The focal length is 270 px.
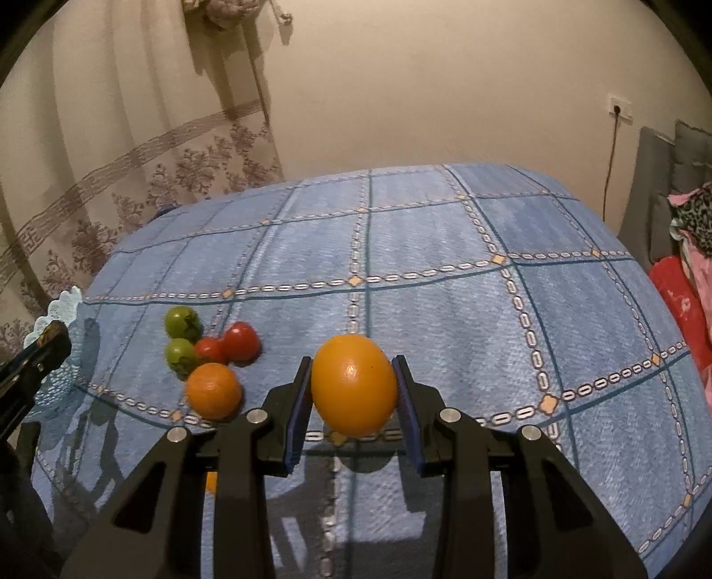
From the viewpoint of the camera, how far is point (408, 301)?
0.689ft

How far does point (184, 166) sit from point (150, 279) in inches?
18.82

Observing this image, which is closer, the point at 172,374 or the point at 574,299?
the point at 574,299

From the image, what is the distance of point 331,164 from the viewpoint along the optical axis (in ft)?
3.324

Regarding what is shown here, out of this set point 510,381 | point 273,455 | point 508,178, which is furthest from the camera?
point 508,178

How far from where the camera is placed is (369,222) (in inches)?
11.81

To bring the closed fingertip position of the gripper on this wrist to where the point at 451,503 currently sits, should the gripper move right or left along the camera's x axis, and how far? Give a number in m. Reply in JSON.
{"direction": "right", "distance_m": 0.020}

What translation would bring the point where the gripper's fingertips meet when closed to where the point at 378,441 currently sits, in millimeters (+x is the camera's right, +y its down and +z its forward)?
(13, 47, 10)

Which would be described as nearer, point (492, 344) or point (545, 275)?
point (492, 344)

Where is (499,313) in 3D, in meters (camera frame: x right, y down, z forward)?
(0.107, 0.014, 0.180)

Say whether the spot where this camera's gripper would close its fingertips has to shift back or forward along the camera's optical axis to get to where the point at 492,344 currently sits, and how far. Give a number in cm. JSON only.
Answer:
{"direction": "forward", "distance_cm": 3.6}

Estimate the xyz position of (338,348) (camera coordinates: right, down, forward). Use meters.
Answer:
(-0.006, 0.021, 0.106)

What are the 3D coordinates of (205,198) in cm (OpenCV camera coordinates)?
(-42.3, -27.5, 66.9)

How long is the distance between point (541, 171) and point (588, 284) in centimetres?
102.3

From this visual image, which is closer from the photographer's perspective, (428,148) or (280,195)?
(280,195)

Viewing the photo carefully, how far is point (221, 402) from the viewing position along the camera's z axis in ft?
0.485

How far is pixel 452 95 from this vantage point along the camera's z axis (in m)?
0.750

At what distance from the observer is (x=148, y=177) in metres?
0.485

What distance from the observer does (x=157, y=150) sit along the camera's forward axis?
0.473 meters

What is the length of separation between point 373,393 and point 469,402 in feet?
0.273

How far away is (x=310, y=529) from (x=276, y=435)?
92 mm

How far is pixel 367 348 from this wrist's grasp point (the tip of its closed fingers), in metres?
0.028

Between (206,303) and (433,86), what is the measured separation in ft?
3.275

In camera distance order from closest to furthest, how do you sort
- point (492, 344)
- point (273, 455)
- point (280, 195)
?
1. point (273, 455)
2. point (492, 344)
3. point (280, 195)

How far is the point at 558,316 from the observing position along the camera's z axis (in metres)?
0.163

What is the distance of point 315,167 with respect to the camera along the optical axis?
1.026 metres

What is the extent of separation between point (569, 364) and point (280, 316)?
22.3 cm
